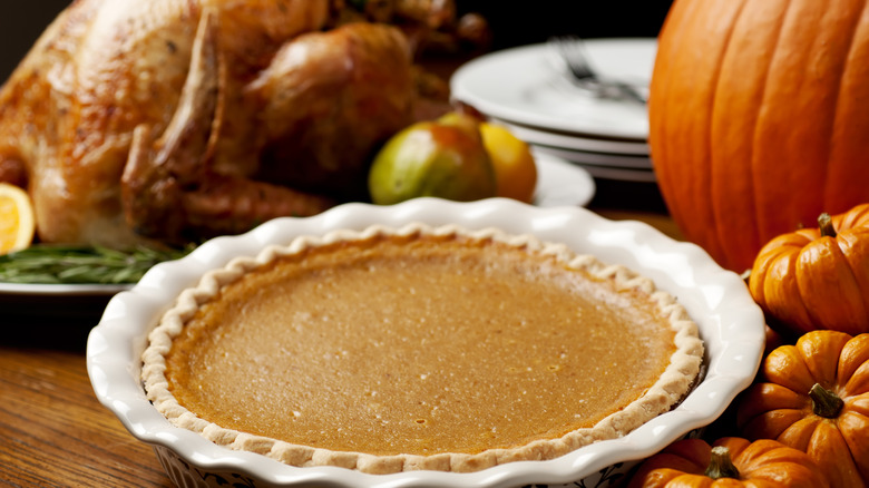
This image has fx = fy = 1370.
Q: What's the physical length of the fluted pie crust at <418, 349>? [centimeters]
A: 26.6 centimeters.
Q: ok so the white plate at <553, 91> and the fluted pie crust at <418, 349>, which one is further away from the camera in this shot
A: The white plate.
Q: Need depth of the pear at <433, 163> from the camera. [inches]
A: 33.5 inches.
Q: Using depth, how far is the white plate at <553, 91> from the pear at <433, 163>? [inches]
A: 11.5 inches.
